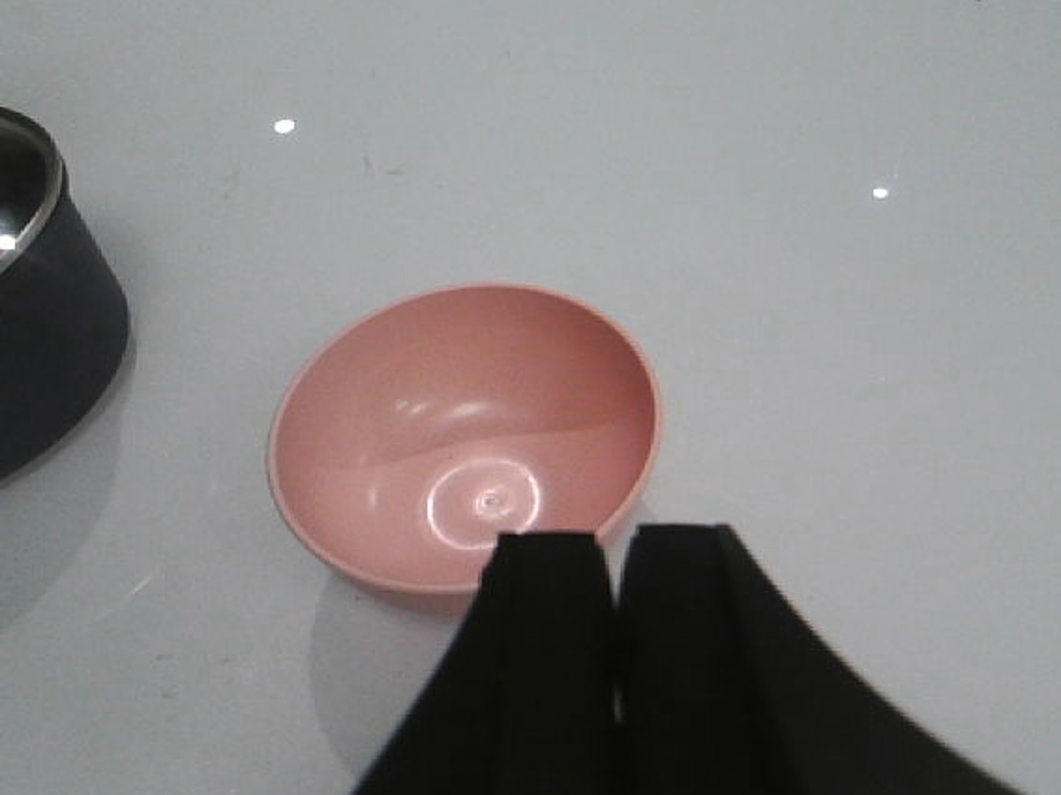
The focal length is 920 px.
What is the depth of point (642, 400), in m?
0.33
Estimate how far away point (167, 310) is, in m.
0.45
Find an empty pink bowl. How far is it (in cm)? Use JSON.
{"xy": [471, 435], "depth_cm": 36.9}
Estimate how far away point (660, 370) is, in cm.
41.0
